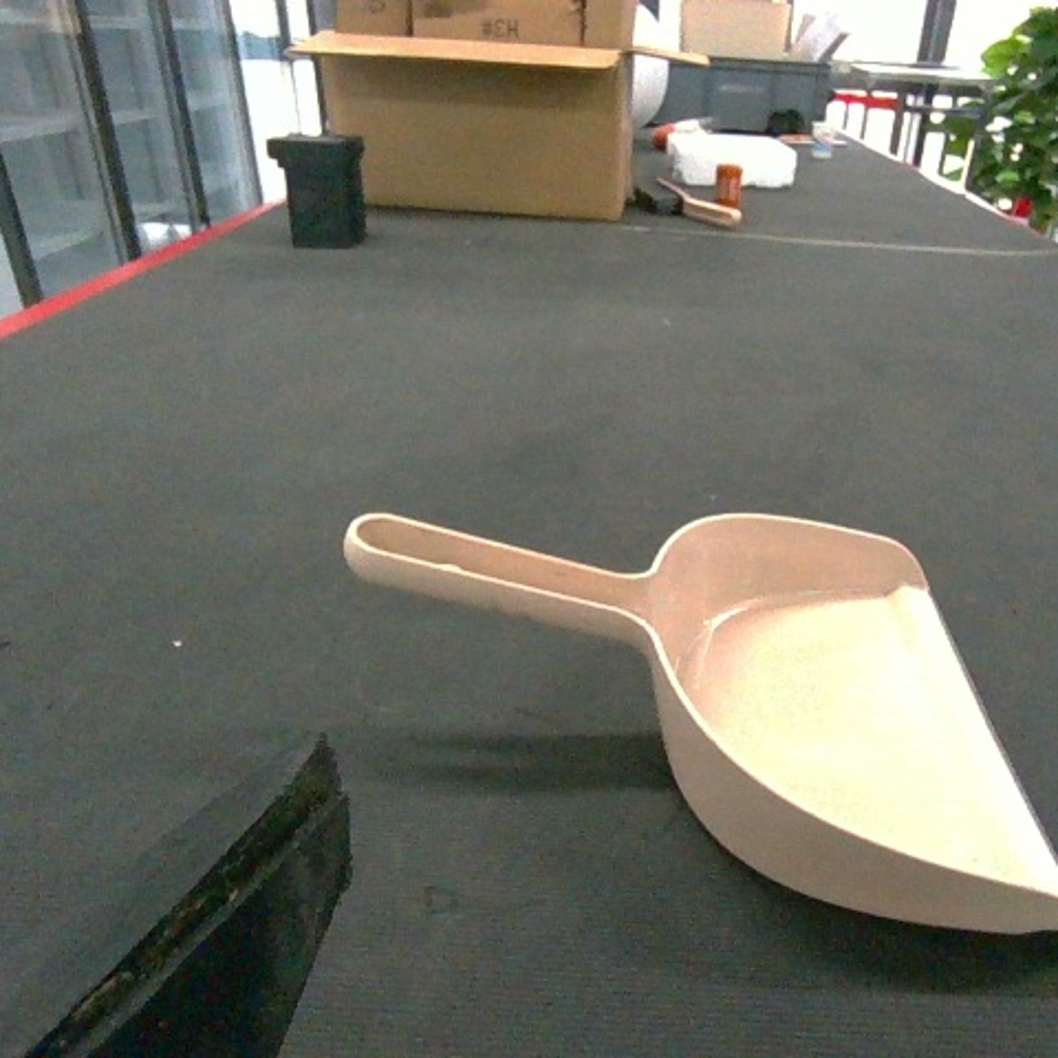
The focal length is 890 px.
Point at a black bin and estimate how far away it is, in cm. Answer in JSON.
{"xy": [318, 188], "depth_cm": 118.5}
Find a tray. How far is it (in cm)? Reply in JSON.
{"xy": [810, 704], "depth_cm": 41.5}
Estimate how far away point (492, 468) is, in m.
0.65
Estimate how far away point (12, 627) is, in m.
0.45
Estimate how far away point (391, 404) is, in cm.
75.9
